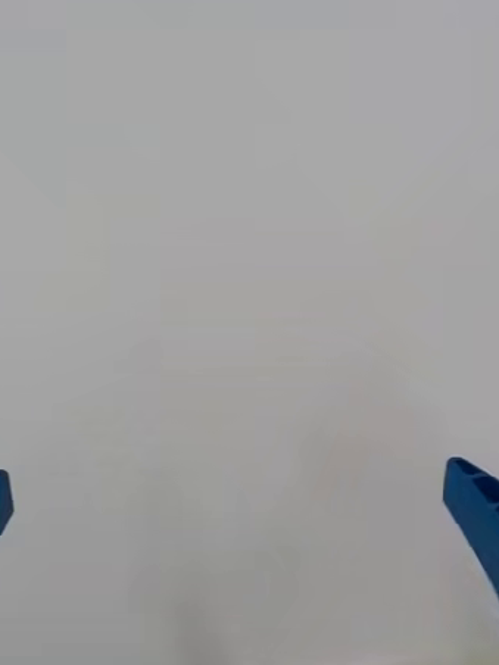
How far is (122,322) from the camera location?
0.22 meters

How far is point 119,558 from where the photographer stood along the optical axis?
24.3cm

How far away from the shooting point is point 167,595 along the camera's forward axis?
0.805 ft

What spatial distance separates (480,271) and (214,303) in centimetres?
9.8

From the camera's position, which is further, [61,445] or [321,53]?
[61,445]

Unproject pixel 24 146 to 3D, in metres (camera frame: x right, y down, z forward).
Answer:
(-0.089, -0.074, 0.222)

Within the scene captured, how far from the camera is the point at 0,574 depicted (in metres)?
0.25

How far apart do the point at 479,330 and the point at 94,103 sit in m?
0.17

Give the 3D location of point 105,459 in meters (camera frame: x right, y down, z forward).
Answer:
(-0.058, 0.051, 0.233)

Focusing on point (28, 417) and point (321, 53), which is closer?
point (321, 53)

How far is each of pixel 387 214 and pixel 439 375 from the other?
0.06m

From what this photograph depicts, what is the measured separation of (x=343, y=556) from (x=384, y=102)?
0.580ft

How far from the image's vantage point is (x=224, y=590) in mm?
243

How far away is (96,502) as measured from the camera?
23.7 cm

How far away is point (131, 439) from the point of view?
0.23 m

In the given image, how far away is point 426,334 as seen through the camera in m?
0.21

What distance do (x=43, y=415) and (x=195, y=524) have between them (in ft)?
0.25

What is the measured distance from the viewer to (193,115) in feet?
0.71

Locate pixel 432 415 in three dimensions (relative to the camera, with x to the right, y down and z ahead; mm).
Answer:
(68, 31, 220)

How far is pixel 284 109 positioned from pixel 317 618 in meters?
0.20
